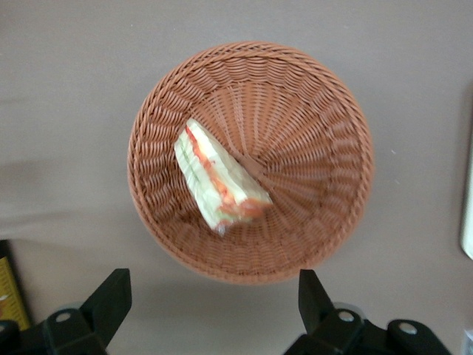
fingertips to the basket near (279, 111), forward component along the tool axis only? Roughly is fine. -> I'd say 9 in.
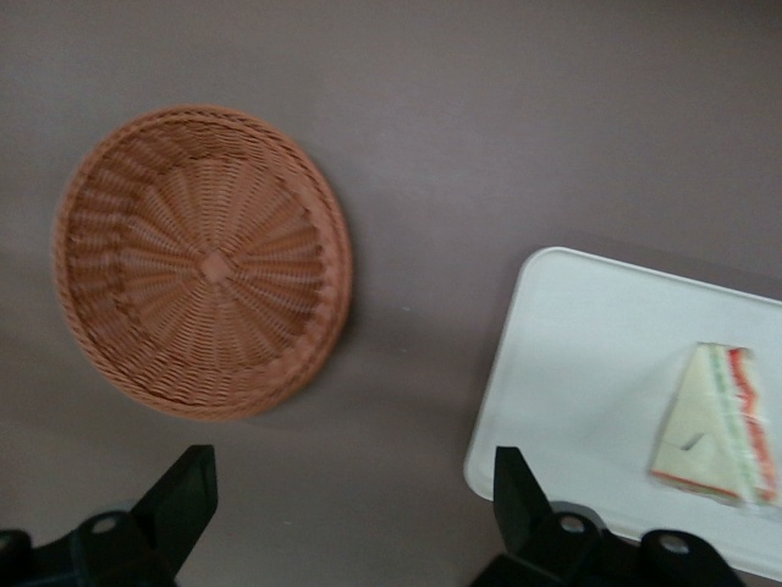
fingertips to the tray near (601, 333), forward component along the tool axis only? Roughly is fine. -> I'd say 12 in.
